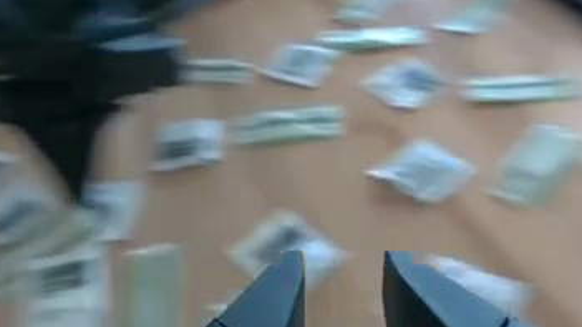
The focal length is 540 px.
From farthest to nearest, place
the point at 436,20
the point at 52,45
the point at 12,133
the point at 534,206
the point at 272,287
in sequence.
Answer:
the point at 436,20
the point at 12,133
the point at 534,206
the point at 52,45
the point at 272,287

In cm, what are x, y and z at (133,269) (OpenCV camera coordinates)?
(-10.6, 7.2, 36.5)

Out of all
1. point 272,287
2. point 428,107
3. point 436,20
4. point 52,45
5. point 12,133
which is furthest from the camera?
point 436,20

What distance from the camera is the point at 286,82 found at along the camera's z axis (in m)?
0.49

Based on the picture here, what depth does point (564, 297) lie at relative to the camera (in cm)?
31.3

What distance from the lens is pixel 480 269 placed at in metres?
0.33

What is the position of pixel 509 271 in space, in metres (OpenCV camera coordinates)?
(0.136, 0.067, 0.330)

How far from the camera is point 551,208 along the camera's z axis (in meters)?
0.36

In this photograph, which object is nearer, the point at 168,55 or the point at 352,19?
the point at 168,55

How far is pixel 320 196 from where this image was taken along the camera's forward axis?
39.2 centimetres

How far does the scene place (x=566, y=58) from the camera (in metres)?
0.47

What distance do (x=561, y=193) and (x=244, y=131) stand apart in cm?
24.6

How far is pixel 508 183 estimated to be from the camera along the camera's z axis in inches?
14.98

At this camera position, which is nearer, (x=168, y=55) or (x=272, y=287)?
(x=272, y=287)

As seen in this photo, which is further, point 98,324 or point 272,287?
point 98,324

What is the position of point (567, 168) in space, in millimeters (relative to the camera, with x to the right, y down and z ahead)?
(200, 4, 384)

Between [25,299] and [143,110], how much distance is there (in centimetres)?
19.7

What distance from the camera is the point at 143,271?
363 mm

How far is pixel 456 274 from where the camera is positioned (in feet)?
1.09

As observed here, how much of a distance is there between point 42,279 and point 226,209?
133 mm

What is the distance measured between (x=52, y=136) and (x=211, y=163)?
0.12 metres

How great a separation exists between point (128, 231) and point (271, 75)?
0.20m

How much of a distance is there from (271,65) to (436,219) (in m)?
0.23
